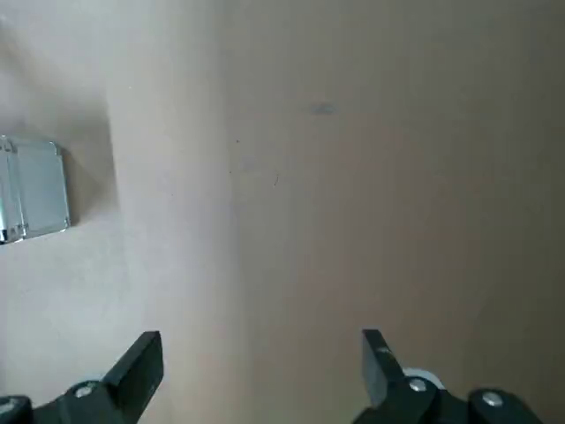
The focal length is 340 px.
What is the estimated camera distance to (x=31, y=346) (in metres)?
0.673

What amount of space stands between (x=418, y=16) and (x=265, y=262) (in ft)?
1.667

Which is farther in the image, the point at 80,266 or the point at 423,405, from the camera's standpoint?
the point at 80,266

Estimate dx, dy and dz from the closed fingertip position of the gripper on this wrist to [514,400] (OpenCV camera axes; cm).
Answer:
(6.8, -0.6, -6.8)

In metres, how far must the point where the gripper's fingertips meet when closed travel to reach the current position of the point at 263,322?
0.522

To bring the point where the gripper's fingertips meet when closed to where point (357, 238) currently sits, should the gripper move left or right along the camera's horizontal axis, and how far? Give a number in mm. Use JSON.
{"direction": "right", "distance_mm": 145}

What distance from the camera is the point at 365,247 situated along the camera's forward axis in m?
0.632

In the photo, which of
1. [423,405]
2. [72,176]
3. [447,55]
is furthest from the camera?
[72,176]

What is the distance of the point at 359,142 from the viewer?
609mm

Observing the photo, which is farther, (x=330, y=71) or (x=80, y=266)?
(x=80, y=266)

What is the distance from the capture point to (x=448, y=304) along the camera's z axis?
640mm

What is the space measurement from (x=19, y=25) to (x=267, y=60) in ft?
1.450

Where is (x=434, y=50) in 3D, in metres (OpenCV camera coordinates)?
(0.261, -0.282, 0.587)

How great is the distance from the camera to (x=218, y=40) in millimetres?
593

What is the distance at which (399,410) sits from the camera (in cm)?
8.6

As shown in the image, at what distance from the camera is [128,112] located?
24.16 inches

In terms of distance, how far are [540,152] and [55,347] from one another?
987mm

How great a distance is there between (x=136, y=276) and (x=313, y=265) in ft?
1.111

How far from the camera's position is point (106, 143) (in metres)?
0.622

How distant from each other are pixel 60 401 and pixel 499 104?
71.0 centimetres

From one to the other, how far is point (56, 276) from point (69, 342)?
135 millimetres

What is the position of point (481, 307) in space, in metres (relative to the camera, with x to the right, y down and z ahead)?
(0.372, 0.178, 0.638)

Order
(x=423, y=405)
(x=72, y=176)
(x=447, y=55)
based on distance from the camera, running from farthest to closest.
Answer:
(x=72, y=176) > (x=447, y=55) > (x=423, y=405)

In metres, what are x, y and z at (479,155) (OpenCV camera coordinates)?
(0.350, -0.103, 0.607)

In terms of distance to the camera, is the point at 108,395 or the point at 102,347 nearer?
the point at 108,395

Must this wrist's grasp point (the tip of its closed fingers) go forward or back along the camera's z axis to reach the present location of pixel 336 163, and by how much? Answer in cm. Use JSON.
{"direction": "forward", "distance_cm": 45.9}

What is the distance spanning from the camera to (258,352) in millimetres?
660
